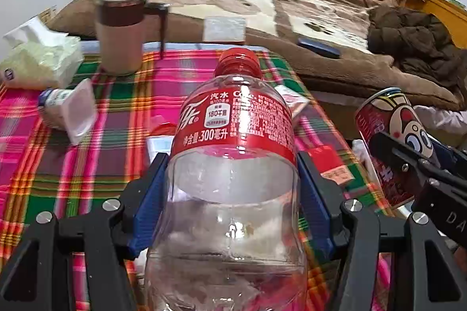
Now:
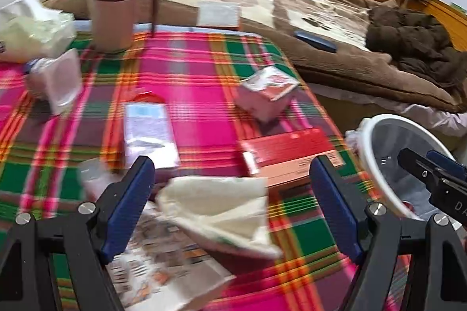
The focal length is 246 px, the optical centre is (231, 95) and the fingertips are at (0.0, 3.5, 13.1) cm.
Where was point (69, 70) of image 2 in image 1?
[84, 100]
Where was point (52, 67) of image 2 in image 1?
[69, 100]
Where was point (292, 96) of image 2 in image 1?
[302, 113]
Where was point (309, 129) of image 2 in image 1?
[320, 146]
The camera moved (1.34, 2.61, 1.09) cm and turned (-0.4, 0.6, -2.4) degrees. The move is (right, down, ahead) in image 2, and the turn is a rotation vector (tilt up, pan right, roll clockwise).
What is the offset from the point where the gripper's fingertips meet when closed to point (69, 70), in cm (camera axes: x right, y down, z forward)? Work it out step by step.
Same point in image 1: (84, 100)
Lens distortion: too large to triangulate
Estimated depth ≈ 24.0 cm
Right of the camera ≈ -18.9 cm
Down from the camera ≈ -2.9 cm
Offset = (right, down, depth) − fingertips = (-18.9, -2.9, 24.0) − (0.0, 3.5, 13.1) = (-18.9, -6.4, 10.9) cm
Between the fingers? no
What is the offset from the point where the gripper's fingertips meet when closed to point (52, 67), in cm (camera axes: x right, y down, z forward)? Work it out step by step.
Same point in image 1: (69, 100)
Lens distortion: too large to triangulate
Estimated depth ≈ 20.9 cm
Right of the camera ≈ -19.0 cm
Down from the camera ≈ -3.0 cm
Offset = (right, down, depth) − fingertips = (-19.0, -3.0, 20.9) − (0.0, 3.5, 13.1) = (-19.0, -6.5, 7.8) cm
Between the fingers? no
